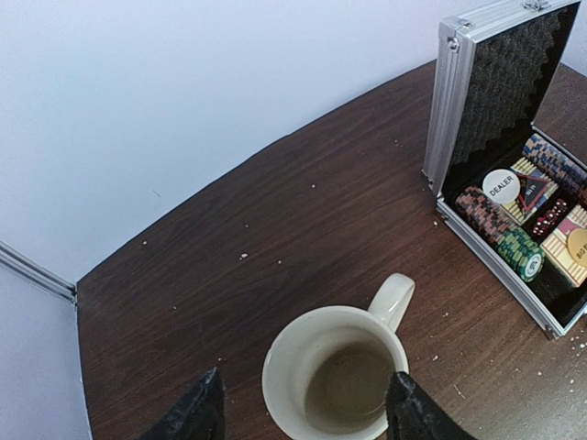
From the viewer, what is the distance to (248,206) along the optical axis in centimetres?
46.1

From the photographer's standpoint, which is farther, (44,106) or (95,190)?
(95,190)

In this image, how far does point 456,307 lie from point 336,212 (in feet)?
0.637

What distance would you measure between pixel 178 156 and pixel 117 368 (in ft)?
1.147

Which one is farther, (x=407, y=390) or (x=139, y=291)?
(x=139, y=291)

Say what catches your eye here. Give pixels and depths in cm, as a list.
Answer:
- white mug [284,367]: 19.9 cm

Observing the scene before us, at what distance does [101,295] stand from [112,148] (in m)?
0.261

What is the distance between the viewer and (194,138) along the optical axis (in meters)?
0.462

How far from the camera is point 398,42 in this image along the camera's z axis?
0.485 meters

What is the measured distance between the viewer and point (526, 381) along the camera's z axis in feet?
0.741

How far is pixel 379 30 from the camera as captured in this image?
1.494 ft

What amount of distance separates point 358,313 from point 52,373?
21.01 inches

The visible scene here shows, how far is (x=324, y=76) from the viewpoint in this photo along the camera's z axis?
0.483 m

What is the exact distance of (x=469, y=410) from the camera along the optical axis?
234 millimetres

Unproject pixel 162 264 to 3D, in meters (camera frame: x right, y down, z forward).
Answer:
(-0.220, 0.056, 0.456)

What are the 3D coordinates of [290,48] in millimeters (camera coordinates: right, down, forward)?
(-17, -280, 422)

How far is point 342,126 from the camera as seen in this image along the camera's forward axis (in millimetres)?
492

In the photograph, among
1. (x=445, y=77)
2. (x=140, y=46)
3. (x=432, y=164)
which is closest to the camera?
(x=445, y=77)
